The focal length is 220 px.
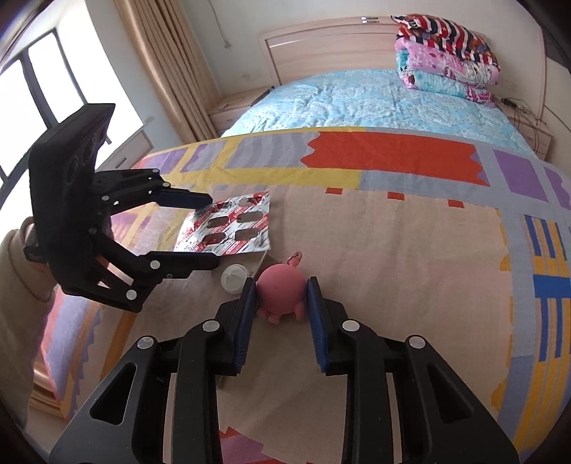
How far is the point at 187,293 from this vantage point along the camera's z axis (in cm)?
15.7

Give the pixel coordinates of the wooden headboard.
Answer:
(321, 43)

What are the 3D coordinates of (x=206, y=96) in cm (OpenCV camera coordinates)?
(-70.7, -121.7, 159.7)

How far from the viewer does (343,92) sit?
3.311 feet

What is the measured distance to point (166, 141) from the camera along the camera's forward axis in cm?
142.8

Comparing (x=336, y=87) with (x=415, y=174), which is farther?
(x=336, y=87)

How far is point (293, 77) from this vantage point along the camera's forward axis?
1491 mm

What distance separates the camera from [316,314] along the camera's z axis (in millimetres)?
89

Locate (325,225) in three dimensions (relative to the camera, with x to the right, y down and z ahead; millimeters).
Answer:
(29, -5, 156)

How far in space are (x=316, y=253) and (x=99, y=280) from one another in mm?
147

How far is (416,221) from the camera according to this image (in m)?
0.134

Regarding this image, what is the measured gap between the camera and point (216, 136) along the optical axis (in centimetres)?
173.4

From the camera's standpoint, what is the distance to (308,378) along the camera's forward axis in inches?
3.95

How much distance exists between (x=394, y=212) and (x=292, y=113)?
39.28 inches

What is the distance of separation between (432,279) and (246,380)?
12.7 centimetres

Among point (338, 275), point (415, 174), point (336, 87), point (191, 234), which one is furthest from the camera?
point (336, 87)

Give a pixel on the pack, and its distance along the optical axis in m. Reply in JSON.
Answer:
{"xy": [228, 228], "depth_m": 0.175}

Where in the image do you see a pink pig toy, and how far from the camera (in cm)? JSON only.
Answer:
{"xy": [284, 291], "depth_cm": 11.2}

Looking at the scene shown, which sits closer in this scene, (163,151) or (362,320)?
(362,320)

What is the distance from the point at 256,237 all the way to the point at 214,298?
0.055m
